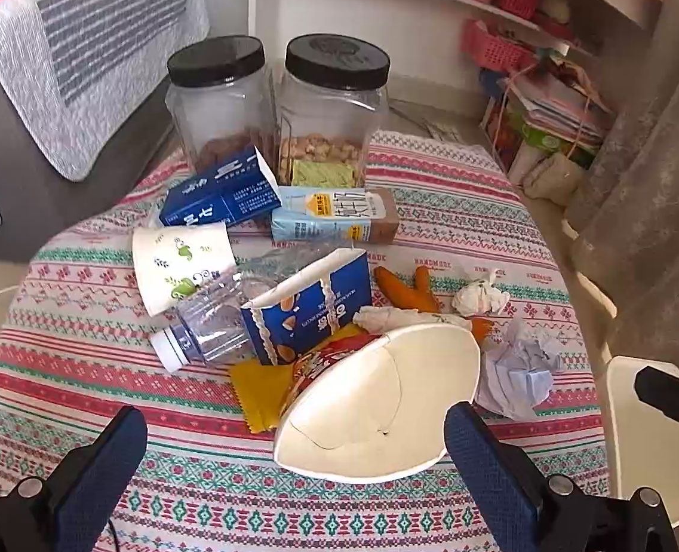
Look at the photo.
1. The spot at (331, 303) is how far from the camera (metres)? Return JSON.
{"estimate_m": 0.272}
2. Give a pixel on a sofa, and its distance along the optical axis in metres. Return JSON.
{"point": [22, 85], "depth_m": 0.278}
3. How much distance separates the camera from the paper cup at (181, 264) (metres)? Return JSON.
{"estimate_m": 0.266}
4. Out of the spot at (552, 247) and the spot at (20, 477), which one is the farther away? Return JSON.
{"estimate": "spot at (552, 247)"}
5. Say the depth of the blue snack carton at (309, 309). (Unit: metres) Return JSON.
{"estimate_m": 0.258}
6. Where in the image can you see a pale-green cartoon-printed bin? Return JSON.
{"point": null}
